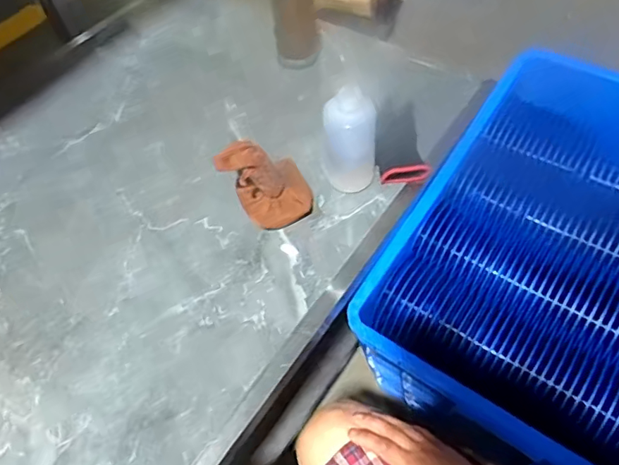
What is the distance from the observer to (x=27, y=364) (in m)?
0.640

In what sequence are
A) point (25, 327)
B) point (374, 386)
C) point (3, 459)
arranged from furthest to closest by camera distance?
1. point (374, 386)
2. point (25, 327)
3. point (3, 459)

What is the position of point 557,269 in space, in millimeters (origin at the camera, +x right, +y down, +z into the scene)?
(383, 58, 788)

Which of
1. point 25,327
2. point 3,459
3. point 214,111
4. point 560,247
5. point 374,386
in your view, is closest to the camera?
point 3,459

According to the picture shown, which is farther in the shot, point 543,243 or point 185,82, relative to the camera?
point 185,82

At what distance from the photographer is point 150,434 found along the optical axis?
1.917ft

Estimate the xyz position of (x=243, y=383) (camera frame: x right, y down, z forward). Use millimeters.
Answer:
(-78, 179, 610)

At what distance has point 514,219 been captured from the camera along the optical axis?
83.5 cm

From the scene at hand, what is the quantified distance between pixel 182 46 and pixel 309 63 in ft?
0.899

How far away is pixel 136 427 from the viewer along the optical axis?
1.935ft

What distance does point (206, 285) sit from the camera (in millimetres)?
692

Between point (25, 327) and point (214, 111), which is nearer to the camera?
point (25, 327)

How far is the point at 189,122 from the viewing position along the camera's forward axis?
88.4 cm

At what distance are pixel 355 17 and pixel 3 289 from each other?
1.081 m

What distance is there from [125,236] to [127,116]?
0.269m

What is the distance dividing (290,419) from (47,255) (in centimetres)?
50.1

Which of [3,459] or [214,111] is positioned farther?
[214,111]

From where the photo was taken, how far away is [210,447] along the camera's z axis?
0.576m

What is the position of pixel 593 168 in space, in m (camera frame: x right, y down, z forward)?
(0.475, -0.106, 0.847)

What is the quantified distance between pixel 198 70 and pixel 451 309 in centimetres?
63.6

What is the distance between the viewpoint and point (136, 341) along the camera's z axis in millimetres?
651

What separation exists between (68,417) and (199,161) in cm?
41.4

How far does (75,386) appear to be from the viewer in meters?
0.624
